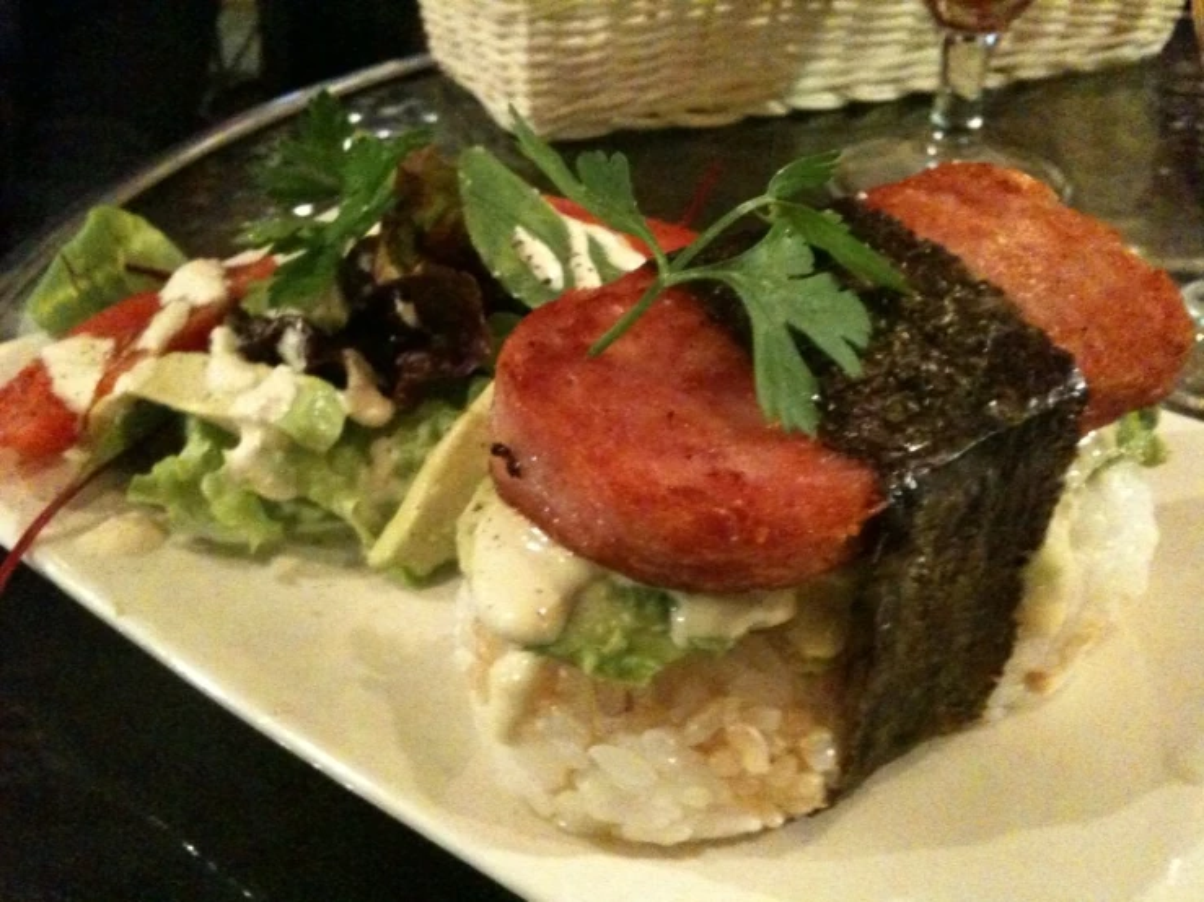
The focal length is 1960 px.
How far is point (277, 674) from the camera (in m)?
0.278
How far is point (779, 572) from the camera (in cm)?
23.5
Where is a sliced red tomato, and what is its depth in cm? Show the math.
Pixel: (657, 227)
Edge pixels: (544, 199), (691, 241)
Size in pixels = √((691 - 544)² + (241 - 199)²) = 153 px
Actual size ≈ 2.6 cm
Distance from the camera = focal length · actual size / size in pixels = 1960 · 2.6 / 153 = 33.3 cm
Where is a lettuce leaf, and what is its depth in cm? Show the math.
Pixel: (100, 269)
Edge pixels: (31, 316), (157, 230)
Size in pixels = √((157 - 31)² + (316 - 230)²) = 153 px
Actual size ≈ 2.7 cm
Distance from the camera = focal length · actual size / size in pixels = 1960 · 2.7 / 153 = 34.6 cm
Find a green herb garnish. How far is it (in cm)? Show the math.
Pixel: (748, 274)
Edge pixels: (478, 150), (869, 329)
Size in pixels = √((869 - 478)² + (329 - 150)²) = 430 px
Actual size ≈ 5.4 cm
Distance from the camera = focal length · actual size / size in pixels = 1960 · 5.4 / 430 = 24.6 cm
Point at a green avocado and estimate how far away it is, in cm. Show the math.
Pixel: (439, 497)
Edge pixels: (401, 569), (492, 386)
Size in pixels = √((492 - 401)² + (569 - 386)²) = 204 px
Actual size ≈ 3.1 cm
Distance from the camera = focal length · actual size / size in pixels = 1960 · 3.1 / 204 = 29.8 cm
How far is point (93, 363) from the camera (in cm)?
32.3
